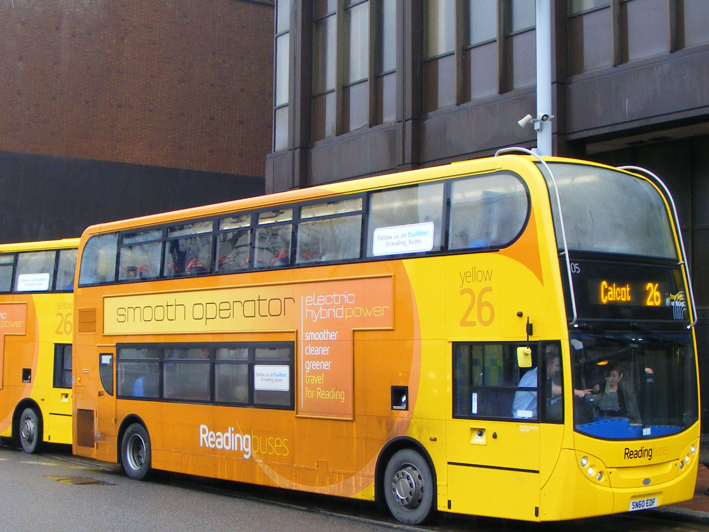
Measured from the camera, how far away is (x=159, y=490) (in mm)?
13685

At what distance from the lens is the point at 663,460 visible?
402 inches

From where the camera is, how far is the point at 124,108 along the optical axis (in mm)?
39821

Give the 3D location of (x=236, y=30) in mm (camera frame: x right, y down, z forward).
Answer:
(-5260, -10435, 42901)

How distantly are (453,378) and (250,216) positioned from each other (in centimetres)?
401

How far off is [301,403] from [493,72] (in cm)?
1086

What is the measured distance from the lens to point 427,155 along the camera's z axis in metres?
21.7

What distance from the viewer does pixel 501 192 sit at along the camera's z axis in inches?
400

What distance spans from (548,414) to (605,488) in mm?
933

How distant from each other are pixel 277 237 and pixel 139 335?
3.52 m

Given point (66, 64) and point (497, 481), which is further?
point (66, 64)

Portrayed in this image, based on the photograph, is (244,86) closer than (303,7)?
No

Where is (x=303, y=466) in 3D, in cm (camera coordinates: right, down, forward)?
(-64, 255, 1208)

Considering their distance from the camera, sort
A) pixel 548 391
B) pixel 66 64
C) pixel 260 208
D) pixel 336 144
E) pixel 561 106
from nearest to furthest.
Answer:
pixel 548 391
pixel 260 208
pixel 561 106
pixel 336 144
pixel 66 64

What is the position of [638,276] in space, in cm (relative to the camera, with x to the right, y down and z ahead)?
(296, 12, 1029)

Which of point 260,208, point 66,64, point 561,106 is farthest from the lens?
point 66,64

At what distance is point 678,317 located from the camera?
417 inches

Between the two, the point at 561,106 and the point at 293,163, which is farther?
the point at 293,163

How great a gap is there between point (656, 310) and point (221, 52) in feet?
114

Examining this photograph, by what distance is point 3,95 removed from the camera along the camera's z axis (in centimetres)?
3733

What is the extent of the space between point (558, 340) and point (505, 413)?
1001 mm

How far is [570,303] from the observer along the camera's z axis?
9.54 m

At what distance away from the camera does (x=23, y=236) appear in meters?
37.2
